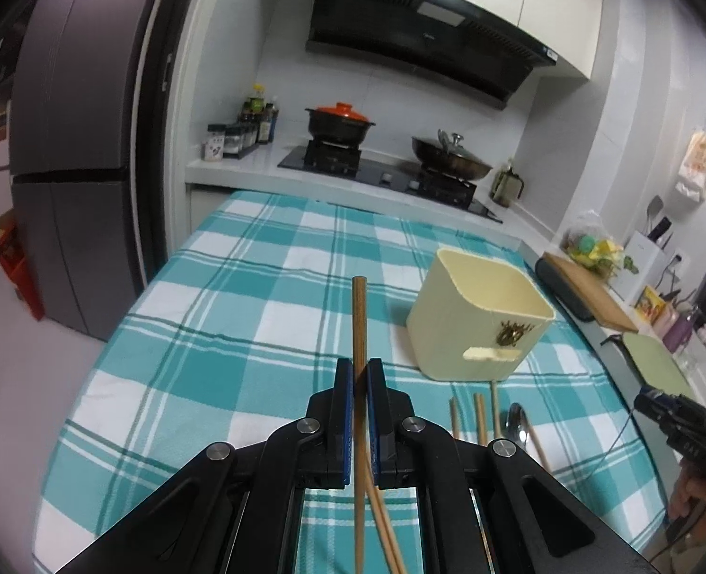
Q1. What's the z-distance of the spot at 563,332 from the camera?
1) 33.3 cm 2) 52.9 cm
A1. 2) 52.9 cm

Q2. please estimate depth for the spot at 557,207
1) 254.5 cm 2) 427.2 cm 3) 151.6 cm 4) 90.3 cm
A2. 4) 90.3 cm

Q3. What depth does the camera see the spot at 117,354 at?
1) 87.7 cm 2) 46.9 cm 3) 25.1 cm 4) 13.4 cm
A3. 3) 25.1 cm

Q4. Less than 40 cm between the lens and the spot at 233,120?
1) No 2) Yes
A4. 1) No

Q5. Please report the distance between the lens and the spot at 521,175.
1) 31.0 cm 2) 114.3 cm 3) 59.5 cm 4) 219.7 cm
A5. 2) 114.3 cm

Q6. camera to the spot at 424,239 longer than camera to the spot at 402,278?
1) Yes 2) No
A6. 1) Yes

